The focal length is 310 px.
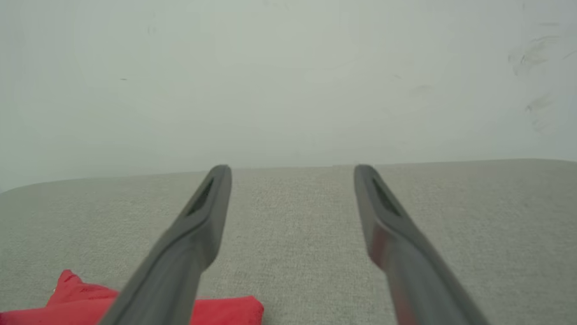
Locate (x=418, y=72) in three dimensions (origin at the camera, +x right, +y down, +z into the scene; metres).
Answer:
(0.252, -0.177, 0.597)

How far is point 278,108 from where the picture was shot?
67.8cm

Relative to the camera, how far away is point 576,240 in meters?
0.282

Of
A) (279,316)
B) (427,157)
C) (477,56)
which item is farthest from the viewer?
(427,157)

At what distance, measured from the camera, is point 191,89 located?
69.9cm

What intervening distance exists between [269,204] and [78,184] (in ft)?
1.369

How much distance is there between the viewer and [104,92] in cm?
74.8

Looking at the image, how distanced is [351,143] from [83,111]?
67.4 cm

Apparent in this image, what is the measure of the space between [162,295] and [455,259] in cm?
28.5

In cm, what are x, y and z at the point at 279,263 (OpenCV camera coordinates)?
(-0.9, 9.8, 30.4)

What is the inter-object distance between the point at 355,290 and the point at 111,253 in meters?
0.279

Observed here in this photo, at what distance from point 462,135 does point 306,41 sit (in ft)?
1.222

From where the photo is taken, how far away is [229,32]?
634mm

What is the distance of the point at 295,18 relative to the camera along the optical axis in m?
0.600

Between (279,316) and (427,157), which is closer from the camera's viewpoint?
(279,316)

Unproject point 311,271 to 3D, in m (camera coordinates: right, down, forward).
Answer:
(0.021, 0.101, 0.290)

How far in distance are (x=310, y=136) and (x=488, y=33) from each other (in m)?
0.389

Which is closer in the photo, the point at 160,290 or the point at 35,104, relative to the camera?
the point at 160,290

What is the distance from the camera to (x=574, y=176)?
0.387m

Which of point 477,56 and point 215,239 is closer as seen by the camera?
point 215,239

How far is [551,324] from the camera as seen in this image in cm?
21.6

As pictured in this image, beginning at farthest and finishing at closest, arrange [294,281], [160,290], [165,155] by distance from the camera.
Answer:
[165,155], [294,281], [160,290]

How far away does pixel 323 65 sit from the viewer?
2.050 feet
